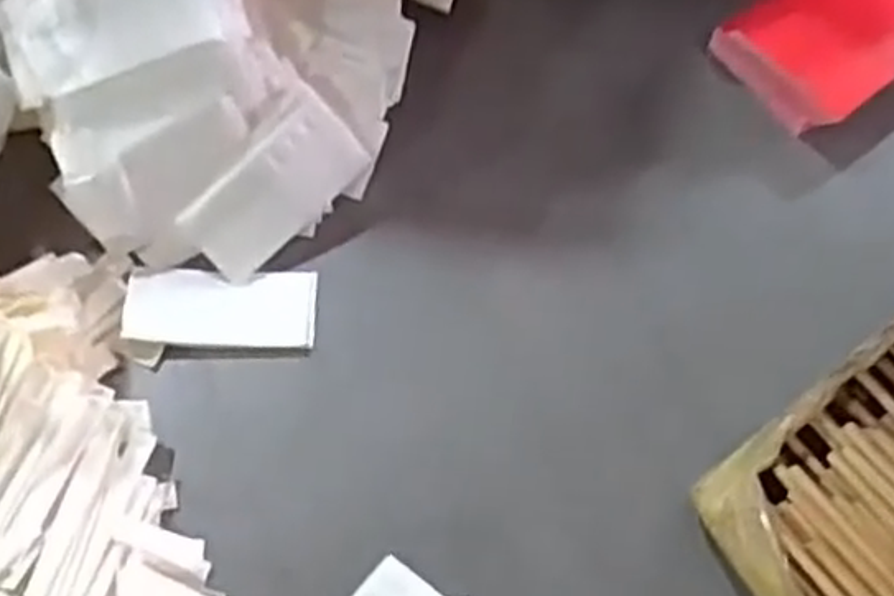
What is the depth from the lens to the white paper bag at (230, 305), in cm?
53.7
